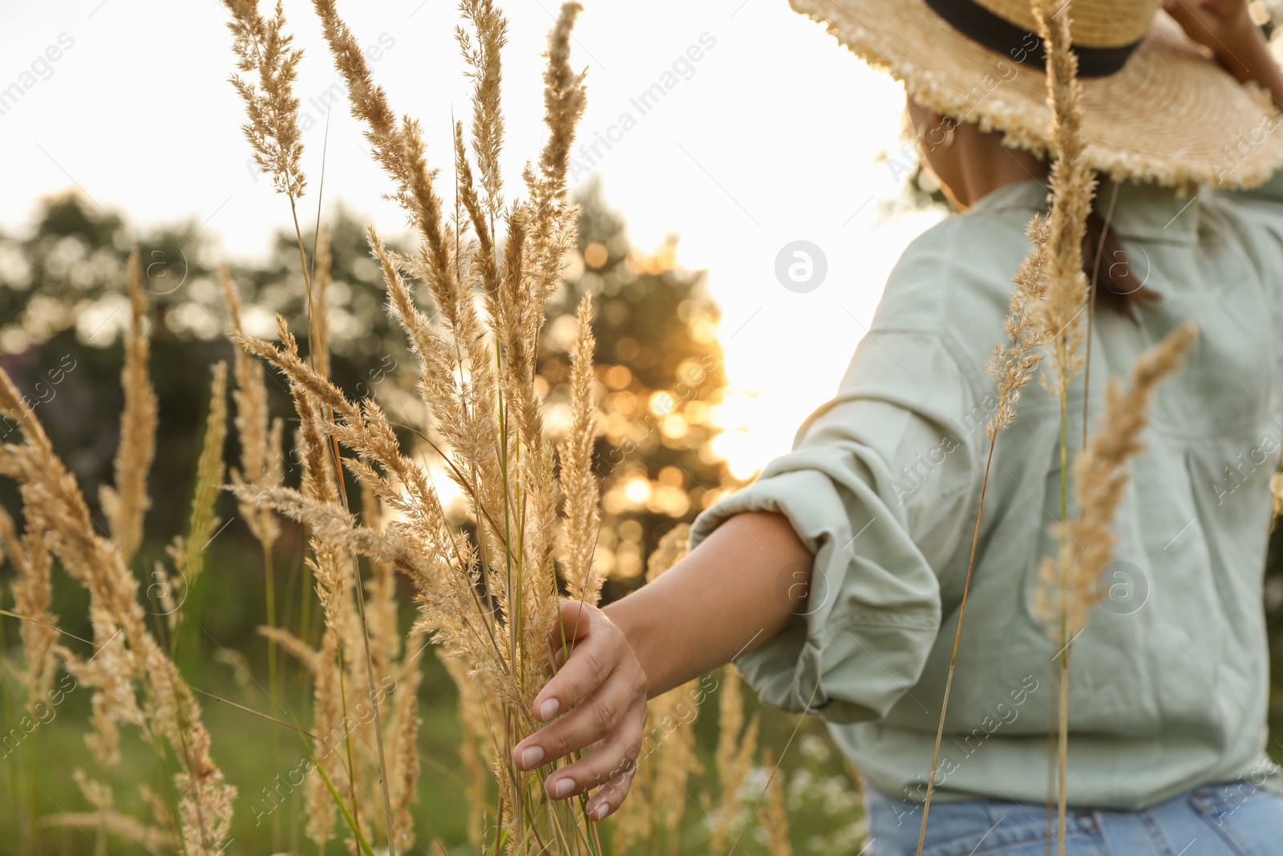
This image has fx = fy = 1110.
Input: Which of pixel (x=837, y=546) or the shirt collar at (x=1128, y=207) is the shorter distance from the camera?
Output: Looks like pixel (x=837, y=546).
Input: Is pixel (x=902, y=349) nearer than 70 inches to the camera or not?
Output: Yes
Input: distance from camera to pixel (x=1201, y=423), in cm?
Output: Around 85.9 centimetres.
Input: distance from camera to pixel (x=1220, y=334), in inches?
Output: Close to 34.1 inches.
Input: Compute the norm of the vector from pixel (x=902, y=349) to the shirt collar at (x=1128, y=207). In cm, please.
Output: I'd say 31.0 centimetres.
